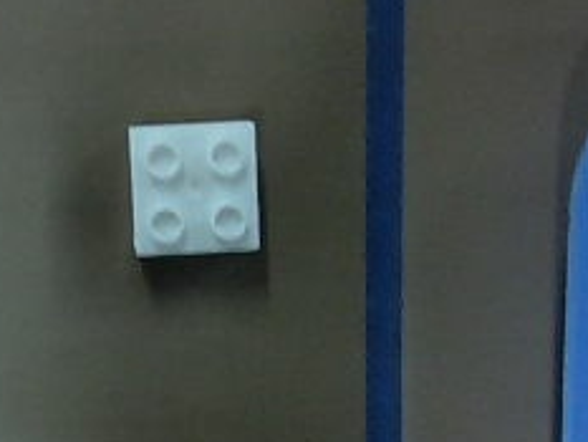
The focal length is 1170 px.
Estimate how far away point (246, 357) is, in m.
0.310
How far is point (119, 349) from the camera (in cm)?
30.9
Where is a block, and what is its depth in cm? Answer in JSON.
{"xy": [193, 173], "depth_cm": 29.5}
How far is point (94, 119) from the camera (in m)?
0.300
